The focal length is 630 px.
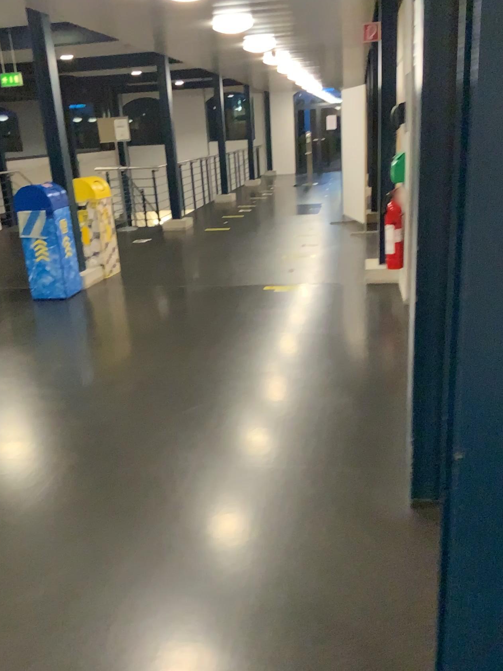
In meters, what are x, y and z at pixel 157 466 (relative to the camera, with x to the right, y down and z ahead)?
(-0.43, 0.60, 2.90)

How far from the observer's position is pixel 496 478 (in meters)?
1.18

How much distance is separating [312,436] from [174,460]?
67 cm

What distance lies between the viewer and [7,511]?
260 centimetres

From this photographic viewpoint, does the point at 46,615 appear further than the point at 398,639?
Yes

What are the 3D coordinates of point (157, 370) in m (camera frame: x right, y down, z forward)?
(-0.60, 0.23, 4.06)

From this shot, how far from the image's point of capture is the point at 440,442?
2329 millimetres

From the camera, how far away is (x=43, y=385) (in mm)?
3918

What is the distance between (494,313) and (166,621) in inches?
56.8

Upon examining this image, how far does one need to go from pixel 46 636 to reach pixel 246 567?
2.19ft

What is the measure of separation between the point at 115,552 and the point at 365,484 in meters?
1.05

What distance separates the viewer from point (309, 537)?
7.63ft

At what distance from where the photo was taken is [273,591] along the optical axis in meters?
2.06

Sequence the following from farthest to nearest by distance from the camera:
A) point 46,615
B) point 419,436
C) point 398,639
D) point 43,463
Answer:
point 43,463 > point 419,436 > point 46,615 > point 398,639

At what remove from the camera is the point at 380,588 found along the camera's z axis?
204 centimetres

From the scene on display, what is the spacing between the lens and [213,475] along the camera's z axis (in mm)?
2801

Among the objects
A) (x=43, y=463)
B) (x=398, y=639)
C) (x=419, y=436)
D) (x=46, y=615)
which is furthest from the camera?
(x=43, y=463)

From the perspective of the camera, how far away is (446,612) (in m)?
1.30

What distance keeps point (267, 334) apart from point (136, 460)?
186cm

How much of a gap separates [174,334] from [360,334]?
1355 millimetres

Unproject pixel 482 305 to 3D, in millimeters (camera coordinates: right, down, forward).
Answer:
(400, -53, 1095)
